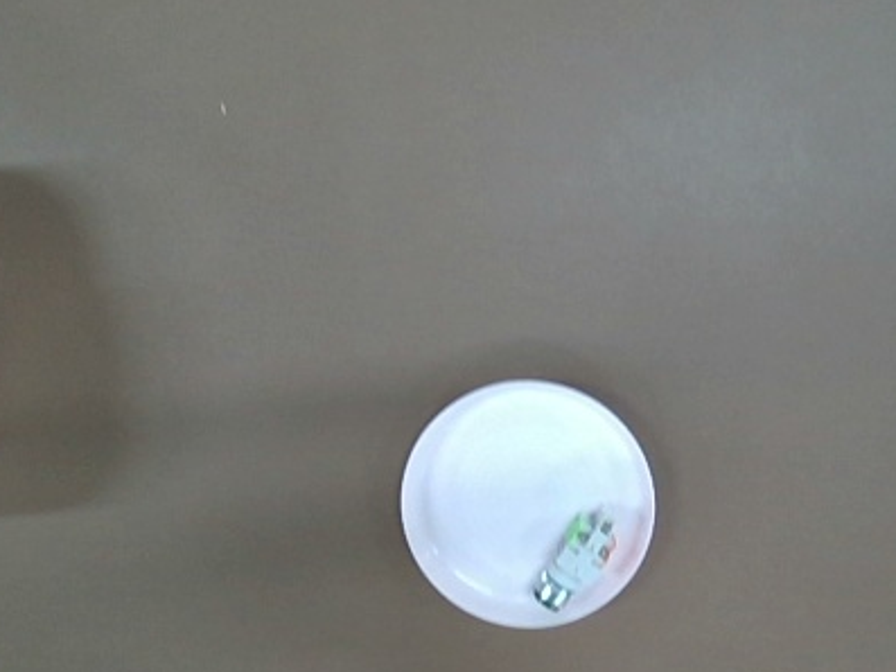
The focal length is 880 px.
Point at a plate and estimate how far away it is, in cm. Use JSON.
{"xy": [524, 456], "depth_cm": 64.3}
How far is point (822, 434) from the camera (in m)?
0.64
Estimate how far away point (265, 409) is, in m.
0.65
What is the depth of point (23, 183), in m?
0.63
